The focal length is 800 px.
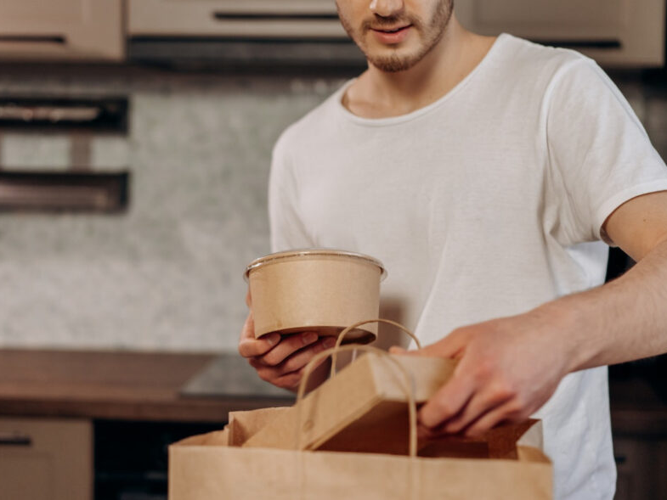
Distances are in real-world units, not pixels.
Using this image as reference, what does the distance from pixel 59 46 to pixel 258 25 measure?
1.51ft

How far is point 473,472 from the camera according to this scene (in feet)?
1.82

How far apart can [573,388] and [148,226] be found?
1365mm

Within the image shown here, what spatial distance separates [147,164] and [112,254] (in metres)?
0.26

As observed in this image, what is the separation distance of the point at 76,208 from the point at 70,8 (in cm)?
52

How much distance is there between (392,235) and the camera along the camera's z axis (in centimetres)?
112

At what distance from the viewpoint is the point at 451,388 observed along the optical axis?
555mm

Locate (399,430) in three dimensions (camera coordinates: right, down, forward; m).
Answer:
(0.05, 0.14, 0.64)

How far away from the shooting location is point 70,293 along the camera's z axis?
2155 millimetres

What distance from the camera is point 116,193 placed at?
2.07 m

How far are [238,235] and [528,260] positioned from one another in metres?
1.18

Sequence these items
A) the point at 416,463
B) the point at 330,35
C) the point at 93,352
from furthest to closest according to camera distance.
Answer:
the point at 93,352 > the point at 330,35 > the point at 416,463

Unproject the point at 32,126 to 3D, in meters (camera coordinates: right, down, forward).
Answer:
(-0.78, -0.32, 2.09)

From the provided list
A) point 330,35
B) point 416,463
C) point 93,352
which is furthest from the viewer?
point 93,352

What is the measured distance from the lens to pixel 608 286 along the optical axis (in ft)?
2.18

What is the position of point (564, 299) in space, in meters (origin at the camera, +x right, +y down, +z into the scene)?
(0.18, 0.04, 0.62)

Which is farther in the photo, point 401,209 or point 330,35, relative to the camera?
point 330,35

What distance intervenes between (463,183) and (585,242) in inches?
7.0

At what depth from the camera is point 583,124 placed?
937 mm

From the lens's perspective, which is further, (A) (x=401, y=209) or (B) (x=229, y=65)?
(B) (x=229, y=65)

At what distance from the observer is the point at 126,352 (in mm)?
2126

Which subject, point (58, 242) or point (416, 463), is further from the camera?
point (58, 242)

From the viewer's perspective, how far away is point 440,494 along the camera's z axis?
55 cm
